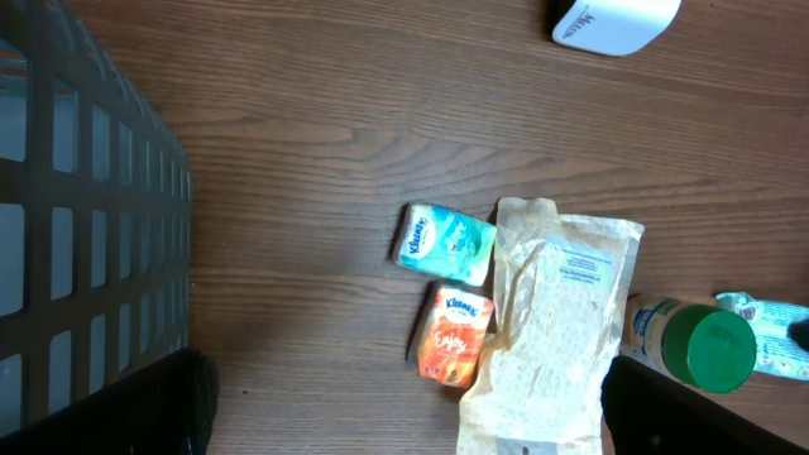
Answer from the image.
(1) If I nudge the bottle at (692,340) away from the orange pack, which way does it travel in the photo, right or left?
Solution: Right.
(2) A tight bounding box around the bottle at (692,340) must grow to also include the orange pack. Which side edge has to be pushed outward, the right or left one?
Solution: Left.
